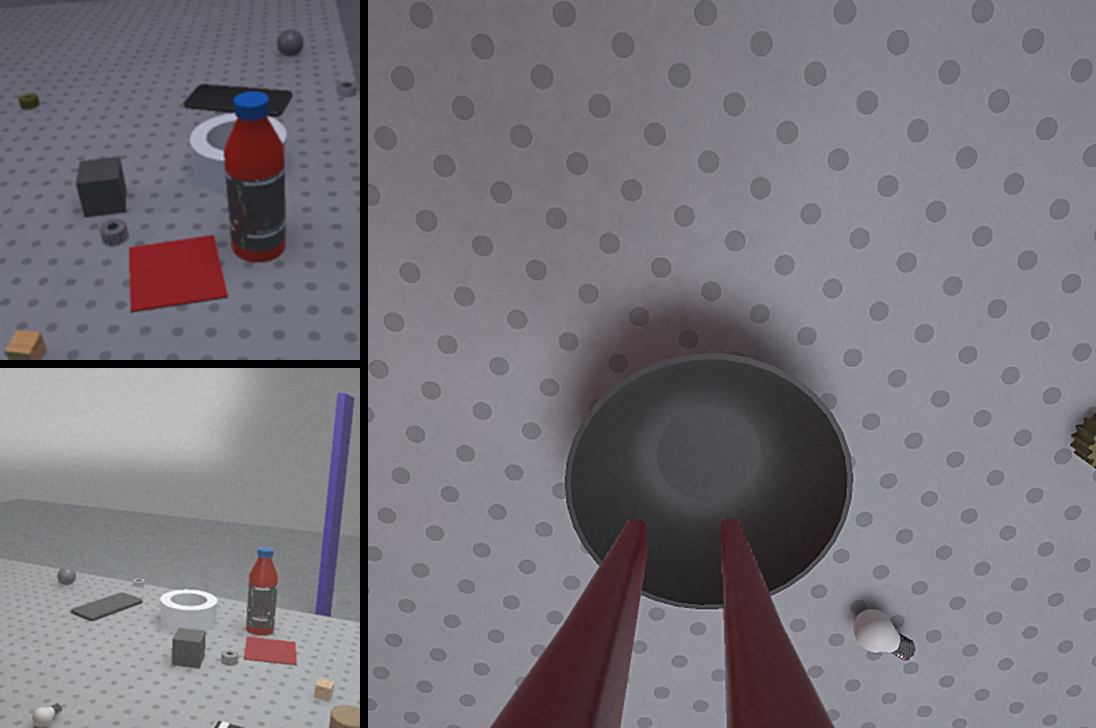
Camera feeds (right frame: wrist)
Please report the distance between the lens and the bowl located at (711, 471). I need it in millimetres. Answer: 335 mm
I want to know how far the surface at (1004, 514) is from the camera. I need it in millimetres. Answer: 359 mm
Camera-to-surface at (534, 287) range (millimetres)? Answer: 301 mm
How far is the bulb located at (882, 636) from me, looking through this camera (millimetres)? Answer: 354 mm
What's the depth to the surface at (420, 554) (millimetres)? Answer: 347 mm
depth of the surface at (504, 504)
I need it in millimetres. Answer: 339 mm
